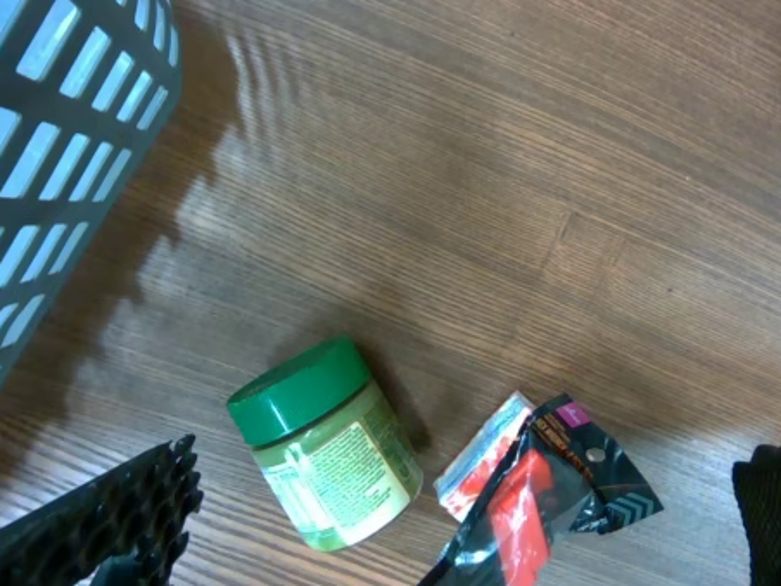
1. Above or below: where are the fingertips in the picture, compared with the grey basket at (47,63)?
below
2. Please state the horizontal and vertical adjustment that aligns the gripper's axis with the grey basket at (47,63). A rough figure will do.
left by 12 cm; up by 6 cm
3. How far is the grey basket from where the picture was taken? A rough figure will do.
15 cm
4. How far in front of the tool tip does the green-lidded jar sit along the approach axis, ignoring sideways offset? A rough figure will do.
12 cm
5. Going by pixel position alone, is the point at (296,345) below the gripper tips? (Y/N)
N
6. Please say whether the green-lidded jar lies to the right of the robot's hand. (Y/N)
N
